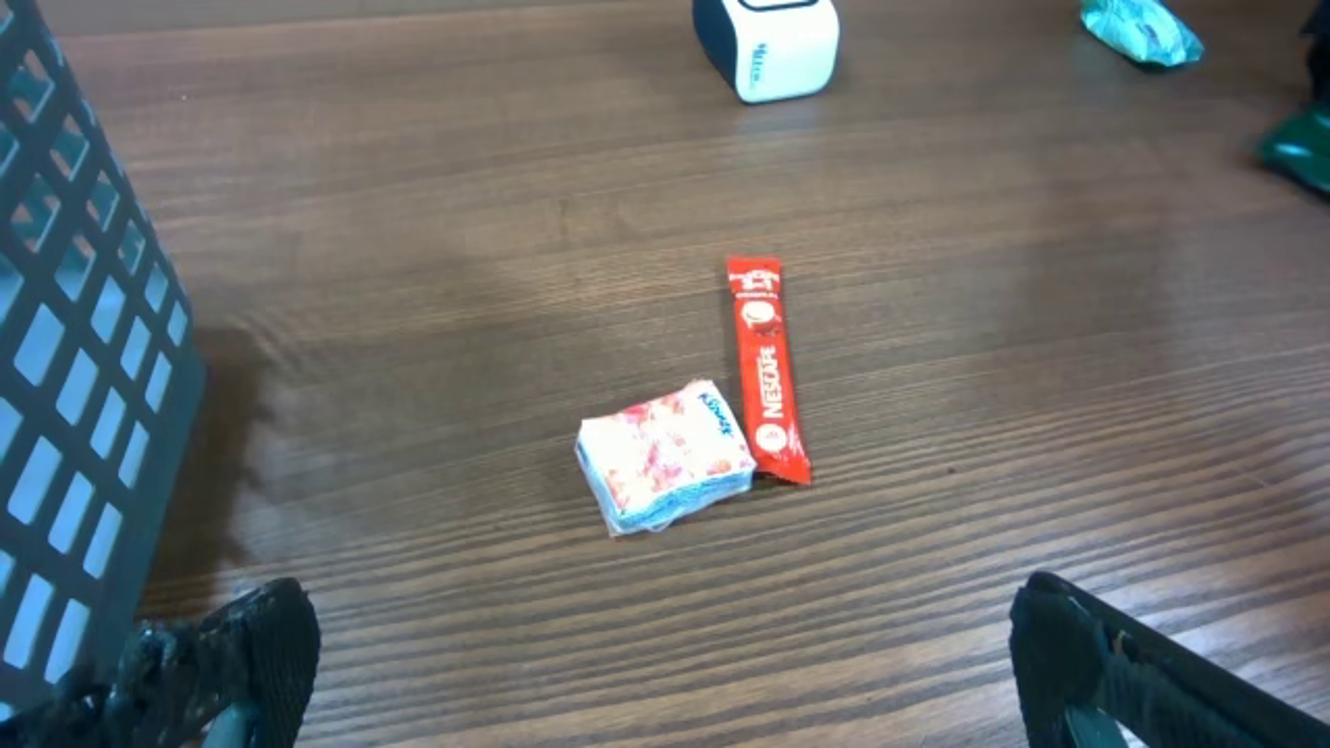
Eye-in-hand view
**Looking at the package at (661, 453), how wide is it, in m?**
approx. 0.071 meters

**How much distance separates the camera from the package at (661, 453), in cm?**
approx. 30.4 centimeters

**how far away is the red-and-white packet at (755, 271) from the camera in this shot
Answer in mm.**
approx. 407 millimeters

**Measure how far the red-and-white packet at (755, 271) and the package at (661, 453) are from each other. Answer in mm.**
approx. 152 millimeters

